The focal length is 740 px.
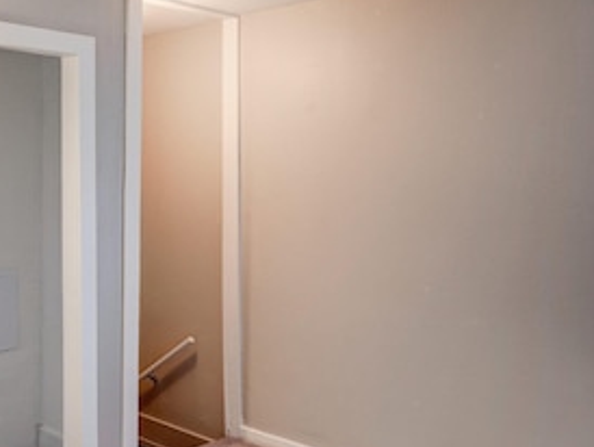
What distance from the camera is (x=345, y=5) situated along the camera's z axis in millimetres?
3681

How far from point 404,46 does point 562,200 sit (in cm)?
96

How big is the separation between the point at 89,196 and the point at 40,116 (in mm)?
933

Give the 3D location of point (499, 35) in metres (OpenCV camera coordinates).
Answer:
(0.81, -0.78, 3.27)

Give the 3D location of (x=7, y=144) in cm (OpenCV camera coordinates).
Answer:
(-151, -41, 365)

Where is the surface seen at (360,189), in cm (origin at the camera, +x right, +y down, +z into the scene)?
(28, -16, 367)

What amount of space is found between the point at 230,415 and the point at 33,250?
1424mm

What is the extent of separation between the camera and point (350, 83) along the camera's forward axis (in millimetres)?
3682

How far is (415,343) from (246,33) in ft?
6.04

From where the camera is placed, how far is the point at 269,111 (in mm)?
3984

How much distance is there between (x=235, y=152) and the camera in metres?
4.11

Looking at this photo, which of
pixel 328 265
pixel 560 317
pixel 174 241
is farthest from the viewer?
pixel 174 241

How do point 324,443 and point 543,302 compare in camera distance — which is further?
point 324,443

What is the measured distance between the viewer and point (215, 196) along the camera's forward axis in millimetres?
4270

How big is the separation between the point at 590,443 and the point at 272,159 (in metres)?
1.89

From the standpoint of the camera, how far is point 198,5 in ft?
12.5

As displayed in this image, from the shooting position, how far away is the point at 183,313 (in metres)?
4.47

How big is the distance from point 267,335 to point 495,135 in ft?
5.15

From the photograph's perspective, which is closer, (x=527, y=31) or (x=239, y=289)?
(x=527, y=31)

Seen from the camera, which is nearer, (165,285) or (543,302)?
(543,302)

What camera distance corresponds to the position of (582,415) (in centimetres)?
312

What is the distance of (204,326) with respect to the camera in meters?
4.37

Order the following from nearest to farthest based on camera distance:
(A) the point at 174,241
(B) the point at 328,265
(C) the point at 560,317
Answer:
(C) the point at 560,317, (B) the point at 328,265, (A) the point at 174,241
